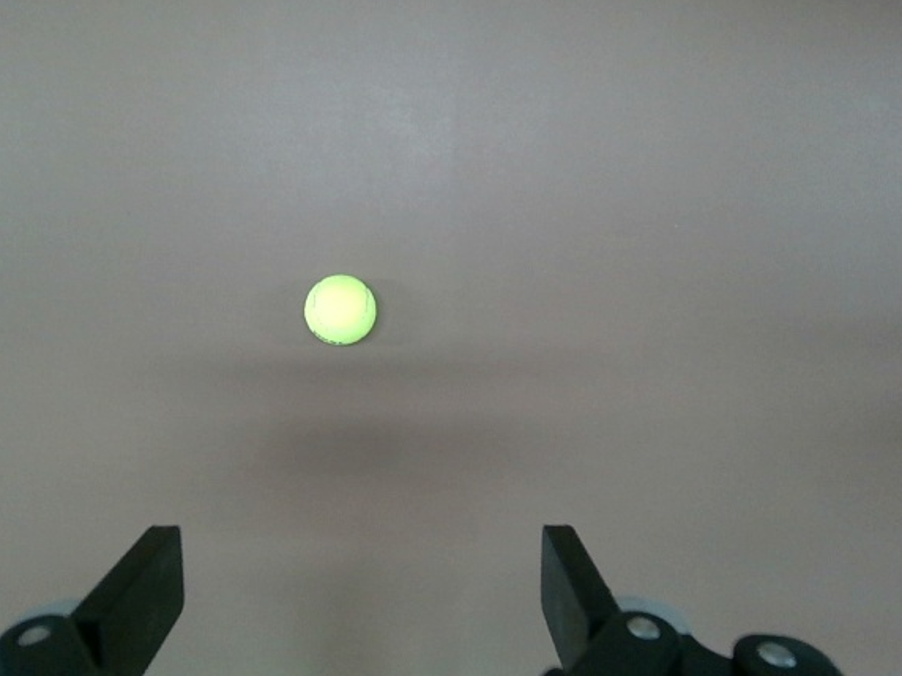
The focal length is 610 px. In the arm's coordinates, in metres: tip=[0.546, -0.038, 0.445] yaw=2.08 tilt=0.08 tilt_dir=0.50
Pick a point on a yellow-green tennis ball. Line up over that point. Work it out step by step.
Yellow-green tennis ball: at (339, 312)
Going straight down, the gripper lands at: (392, 291)
Gap right in the image ≈ -0.048 m
Gap up in the image ≈ -0.011 m
Image right, in the arm's axes = (cos(yaw), sin(yaw)) = (cos(2.08), sin(2.08)) = (-0.487, 0.873)
Image up, in the arm's axes = (-sin(yaw), cos(yaw)) = (-0.873, -0.487)
Move = gap right × image right + gap up × image up = -0.048 × (-0.487, 0.873) + (-0.011) × (-0.873, -0.487) = (0.033, -0.037) m
New position = tip + move = (0.546, -0.038) + (0.033, -0.037) = (0.579, -0.075) m
Distance to move = √(0.033² + (-0.037)²) = 0.050 m
Lined up already (within 0.02 m)? 0.050 ≥ 0.02, so no
